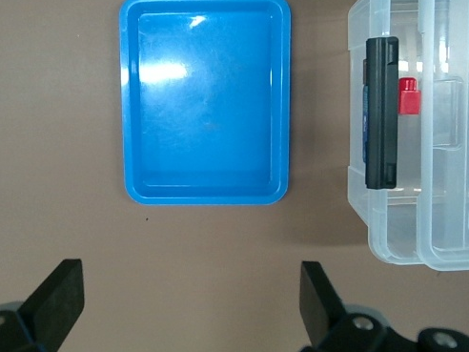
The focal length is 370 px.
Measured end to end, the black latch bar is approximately 17.6 cm.
